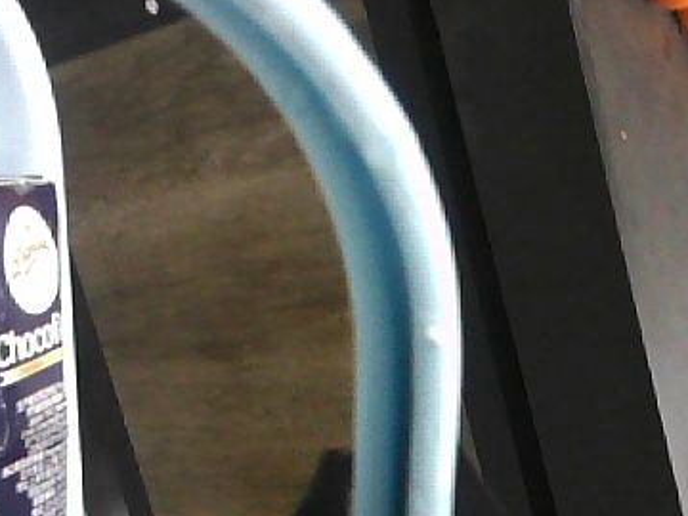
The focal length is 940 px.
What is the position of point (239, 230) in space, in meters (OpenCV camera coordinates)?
(-0.099, -0.026, 0.906)

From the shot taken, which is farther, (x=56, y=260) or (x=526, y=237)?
(x=526, y=237)

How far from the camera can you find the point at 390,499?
0.087 metres

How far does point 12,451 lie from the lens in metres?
0.216

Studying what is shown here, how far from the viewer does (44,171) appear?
236 mm

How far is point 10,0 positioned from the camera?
0.776 ft

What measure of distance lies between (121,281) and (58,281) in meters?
0.788

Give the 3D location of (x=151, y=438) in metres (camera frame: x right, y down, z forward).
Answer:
(-0.214, 0.202, 1.065)

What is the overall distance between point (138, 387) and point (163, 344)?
0.085 meters

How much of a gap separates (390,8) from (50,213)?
606 millimetres

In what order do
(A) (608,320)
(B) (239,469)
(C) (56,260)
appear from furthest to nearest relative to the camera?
1. (B) (239,469)
2. (A) (608,320)
3. (C) (56,260)

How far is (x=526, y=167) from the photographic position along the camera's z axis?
0.755 meters

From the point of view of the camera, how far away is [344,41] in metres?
0.077

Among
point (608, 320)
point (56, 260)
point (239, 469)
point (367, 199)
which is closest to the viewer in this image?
point (367, 199)

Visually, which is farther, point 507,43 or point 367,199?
point 507,43

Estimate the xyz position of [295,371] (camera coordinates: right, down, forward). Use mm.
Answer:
(-47, 110, 908)

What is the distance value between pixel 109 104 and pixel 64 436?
2.586 feet

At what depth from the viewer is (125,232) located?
97.8cm

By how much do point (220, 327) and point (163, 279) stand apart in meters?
0.078

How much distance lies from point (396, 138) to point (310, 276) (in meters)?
0.800

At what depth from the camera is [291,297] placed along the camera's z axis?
34.91 inches

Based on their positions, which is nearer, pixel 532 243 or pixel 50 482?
pixel 50 482

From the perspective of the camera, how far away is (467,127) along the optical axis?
772mm
